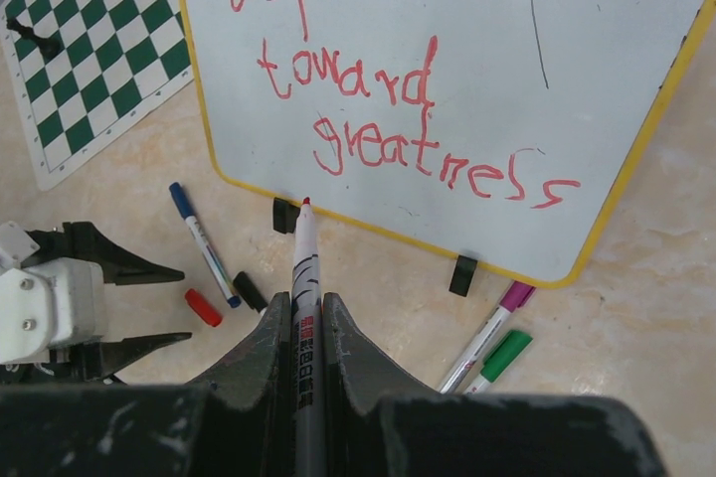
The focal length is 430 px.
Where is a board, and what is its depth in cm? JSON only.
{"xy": [598, 89], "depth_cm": 20.5}
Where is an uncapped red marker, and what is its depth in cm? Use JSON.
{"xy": [305, 258], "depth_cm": 15.5}
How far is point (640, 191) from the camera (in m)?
0.294
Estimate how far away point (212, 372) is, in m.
0.080
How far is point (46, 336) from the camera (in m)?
0.203
